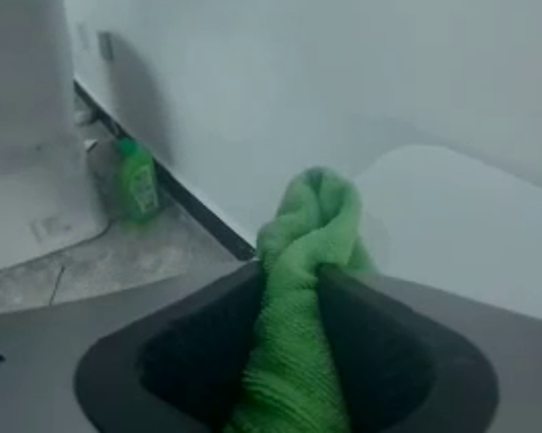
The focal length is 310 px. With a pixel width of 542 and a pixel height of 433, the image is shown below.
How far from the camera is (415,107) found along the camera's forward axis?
27.3 cm

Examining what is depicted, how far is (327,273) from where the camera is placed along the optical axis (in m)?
0.11

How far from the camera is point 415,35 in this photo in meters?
0.23

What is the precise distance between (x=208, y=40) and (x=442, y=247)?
1.525ft

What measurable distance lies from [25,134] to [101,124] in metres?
0.73

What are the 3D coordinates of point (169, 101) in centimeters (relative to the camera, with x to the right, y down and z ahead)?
(-23.1, -24.5, 64.5)

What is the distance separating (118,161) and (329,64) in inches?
36.03

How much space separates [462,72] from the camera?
0.22 m

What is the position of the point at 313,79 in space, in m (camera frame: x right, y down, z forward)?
(0.050, -0.161, 0.343)

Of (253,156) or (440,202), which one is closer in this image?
(440,202)

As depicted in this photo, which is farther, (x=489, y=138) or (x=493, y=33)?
(x=489, y=138)

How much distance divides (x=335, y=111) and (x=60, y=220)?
2.356 feet

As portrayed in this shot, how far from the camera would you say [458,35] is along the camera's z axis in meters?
0.21

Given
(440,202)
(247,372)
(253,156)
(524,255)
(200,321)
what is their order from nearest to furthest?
(200,321) < (247,372) < (524,255) < (440,202) < (253,156)

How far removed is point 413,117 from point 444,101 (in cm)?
3.7

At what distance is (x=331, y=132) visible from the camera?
1.202ft

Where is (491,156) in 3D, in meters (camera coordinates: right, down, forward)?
(0.202, -0.043, 0.247)

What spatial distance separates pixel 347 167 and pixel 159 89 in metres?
0.51

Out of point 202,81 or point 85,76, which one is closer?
point 202,81

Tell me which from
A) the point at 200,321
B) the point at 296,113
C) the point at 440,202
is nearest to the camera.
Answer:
the point at 200,321

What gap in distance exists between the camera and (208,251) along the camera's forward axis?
2.627 feet

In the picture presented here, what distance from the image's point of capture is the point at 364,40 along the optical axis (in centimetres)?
26.9

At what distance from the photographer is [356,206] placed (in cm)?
12.6
